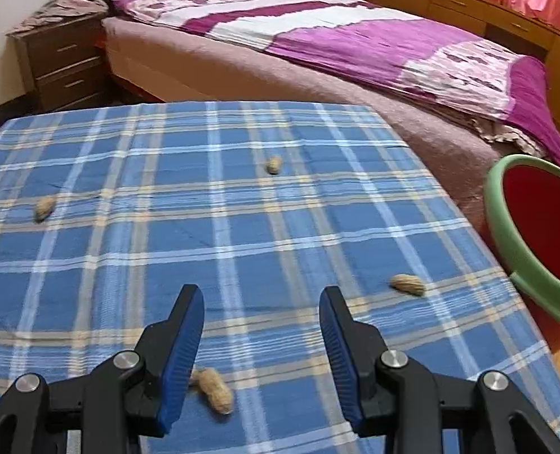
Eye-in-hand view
What's the range from the camera to point 538,156 (mm)?
597
Which is nearer in depth, point 412,321 or point 52,349?
point 52,349
Relative to the camera, is point 531,364 farther off than point 441,242?
Nope.
For my depth test, please say which of point 400,162 and point 346,230 is the farther object.
point 400,162
Say how far point 441,242 is from point 412,321. [mm]
99
